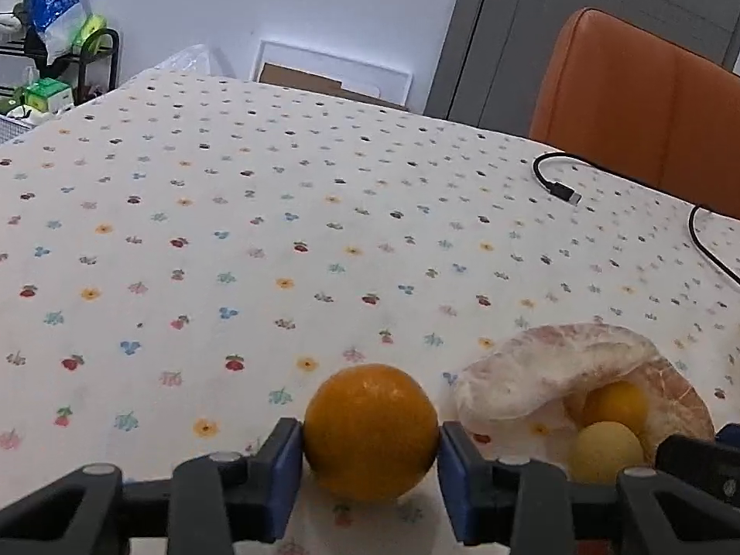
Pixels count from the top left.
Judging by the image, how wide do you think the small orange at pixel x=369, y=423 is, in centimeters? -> Around 3.4 centimeters, I'd say.
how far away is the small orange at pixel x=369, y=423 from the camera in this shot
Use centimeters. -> Roughly 13.6 centimeters from the viewpoint.
